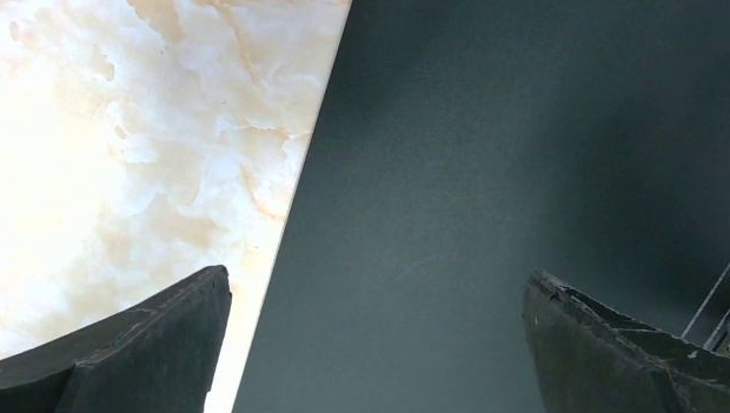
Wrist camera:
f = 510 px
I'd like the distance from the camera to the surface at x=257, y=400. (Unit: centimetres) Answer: 26.4
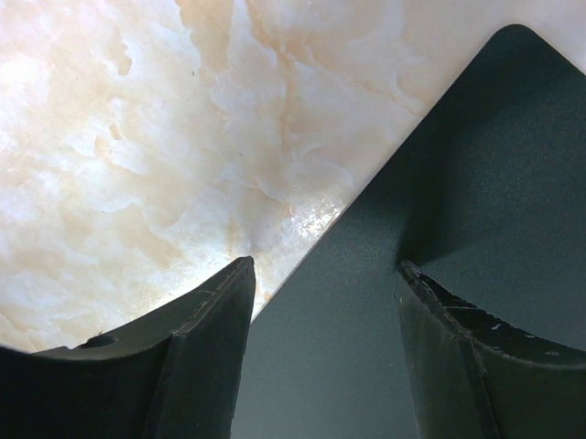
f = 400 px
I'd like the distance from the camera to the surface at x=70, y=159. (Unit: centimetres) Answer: 14.5
